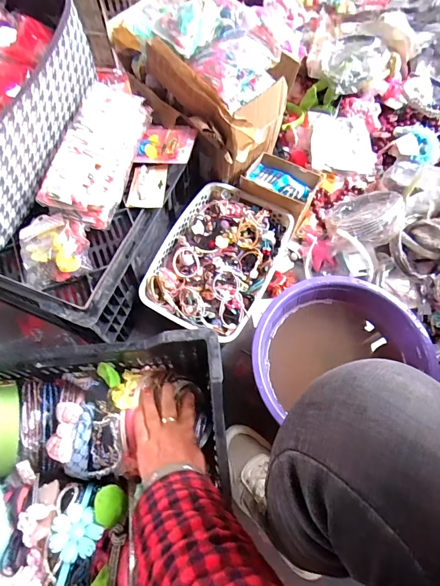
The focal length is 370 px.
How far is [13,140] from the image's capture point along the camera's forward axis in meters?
0.467

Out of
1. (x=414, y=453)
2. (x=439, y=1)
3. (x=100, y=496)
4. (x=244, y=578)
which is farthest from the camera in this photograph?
(x=439, y=1)

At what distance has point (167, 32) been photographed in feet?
1.903

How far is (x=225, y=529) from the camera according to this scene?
0.316 m

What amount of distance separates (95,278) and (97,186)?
13.5cm

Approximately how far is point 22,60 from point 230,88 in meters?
0.297

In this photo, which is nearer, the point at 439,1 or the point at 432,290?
the point at 432,290

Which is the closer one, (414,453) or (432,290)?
(414,453)

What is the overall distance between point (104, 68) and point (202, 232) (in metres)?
0.652

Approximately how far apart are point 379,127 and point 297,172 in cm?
32.6

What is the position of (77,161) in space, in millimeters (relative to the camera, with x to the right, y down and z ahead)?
(-208, -192, 532)

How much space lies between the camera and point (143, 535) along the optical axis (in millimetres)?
340

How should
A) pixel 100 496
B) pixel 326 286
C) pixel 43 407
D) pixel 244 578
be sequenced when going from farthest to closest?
pixel 326 286, pixel 43 407, pixel 100 496, pixel 244 578

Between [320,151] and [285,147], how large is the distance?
83mm

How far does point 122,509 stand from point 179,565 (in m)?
0.248

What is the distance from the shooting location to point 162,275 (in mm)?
652

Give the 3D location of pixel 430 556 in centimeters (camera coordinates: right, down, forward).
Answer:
(11.3, 14.2, 19.6)

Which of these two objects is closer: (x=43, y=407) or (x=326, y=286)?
(x=43, y=407)

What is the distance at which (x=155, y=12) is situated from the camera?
0.669 m

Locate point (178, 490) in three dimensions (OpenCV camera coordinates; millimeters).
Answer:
(-42, 203, 375)

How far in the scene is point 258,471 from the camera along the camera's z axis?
1.856ft

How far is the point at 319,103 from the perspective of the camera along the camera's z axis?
3.010 feet

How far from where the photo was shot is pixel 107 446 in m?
0.482
